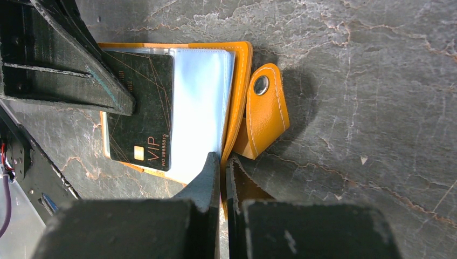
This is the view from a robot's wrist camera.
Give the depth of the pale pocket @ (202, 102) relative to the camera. Roughly 14.1 cm.
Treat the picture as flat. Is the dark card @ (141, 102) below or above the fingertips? Above.
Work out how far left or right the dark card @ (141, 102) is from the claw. 6.1 cm to the left.
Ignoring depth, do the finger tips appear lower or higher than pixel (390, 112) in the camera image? Lower.
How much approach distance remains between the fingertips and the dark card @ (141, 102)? Roughly 4.2 cm.
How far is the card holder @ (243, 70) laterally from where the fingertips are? 1.0 cm to the right.
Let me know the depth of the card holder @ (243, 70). Roughly 12.3 cm.
